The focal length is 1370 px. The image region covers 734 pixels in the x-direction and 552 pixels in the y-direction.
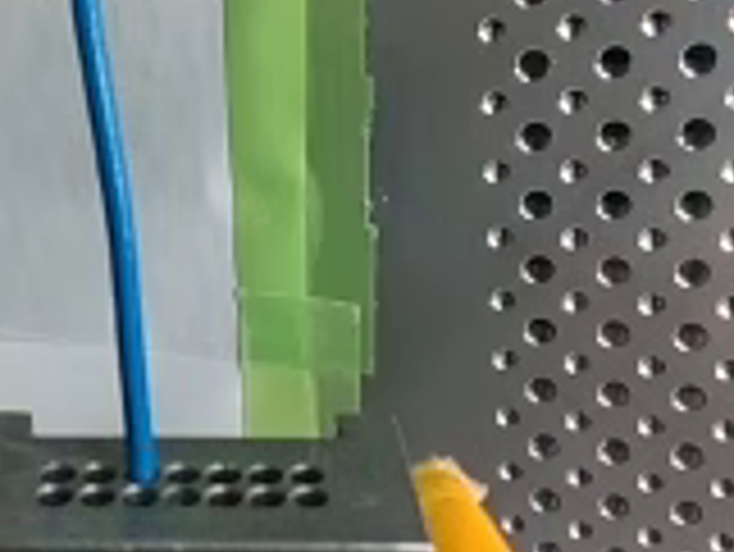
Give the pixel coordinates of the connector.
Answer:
[175, 499]

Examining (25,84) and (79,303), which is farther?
(79,303)

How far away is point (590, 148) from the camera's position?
37.9 cm

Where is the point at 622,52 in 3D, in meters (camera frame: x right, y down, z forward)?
(0.065, -0.058, 0.370)

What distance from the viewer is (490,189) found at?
39.1 cm

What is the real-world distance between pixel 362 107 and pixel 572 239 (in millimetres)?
69

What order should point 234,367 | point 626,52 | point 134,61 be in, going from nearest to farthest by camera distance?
1. point 626,52
2. point 134,61
3. point 234,367

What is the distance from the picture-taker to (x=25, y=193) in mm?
433

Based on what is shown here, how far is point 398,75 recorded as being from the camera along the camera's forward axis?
38.0 cm

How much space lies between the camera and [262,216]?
40.9 centimetres

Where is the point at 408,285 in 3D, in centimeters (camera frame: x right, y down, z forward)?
(1.2, 0.3, 41.0)

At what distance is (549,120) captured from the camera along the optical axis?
1.239 ft

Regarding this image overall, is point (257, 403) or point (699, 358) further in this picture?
point (257, 403)

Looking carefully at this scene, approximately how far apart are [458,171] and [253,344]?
89 millimetres

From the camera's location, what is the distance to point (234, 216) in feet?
1.35

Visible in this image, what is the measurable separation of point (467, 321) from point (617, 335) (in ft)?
0.14

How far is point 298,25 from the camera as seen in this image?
37.8 centimetres

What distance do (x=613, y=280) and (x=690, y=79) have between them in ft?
0.20
